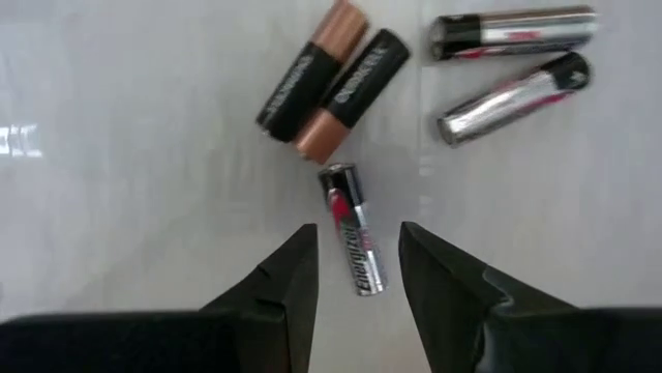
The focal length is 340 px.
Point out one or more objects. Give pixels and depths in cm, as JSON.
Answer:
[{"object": "small silvery battery", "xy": [355, 242], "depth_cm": 12.2}]

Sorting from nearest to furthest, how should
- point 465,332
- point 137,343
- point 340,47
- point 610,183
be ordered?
1. point 137,343
2. point 465,332
3. point 340,47
4. point 610,183

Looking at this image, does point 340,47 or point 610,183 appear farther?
point 610,183

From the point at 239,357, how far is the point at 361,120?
0.327 ft

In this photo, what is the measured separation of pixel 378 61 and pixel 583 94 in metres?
0.081

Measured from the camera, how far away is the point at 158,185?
0.129 meters

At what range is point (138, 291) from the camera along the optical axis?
0.451 feet

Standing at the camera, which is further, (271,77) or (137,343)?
(271,77)

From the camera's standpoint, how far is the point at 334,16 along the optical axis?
106 mm

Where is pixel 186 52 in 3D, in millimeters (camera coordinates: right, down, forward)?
(-50, -48, 119)

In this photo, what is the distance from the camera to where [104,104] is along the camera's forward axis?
0.402 feet

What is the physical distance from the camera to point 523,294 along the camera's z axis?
2.55 inches

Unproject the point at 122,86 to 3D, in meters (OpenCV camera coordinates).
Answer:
(-0.074, -0.036, 0.121)

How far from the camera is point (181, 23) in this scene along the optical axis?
11.7 centimetres

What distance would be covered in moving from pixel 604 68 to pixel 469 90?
5.0 cm

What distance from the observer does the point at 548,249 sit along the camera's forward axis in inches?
5.36

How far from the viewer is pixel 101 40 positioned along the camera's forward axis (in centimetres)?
11.8

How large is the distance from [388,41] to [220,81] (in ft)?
0.196
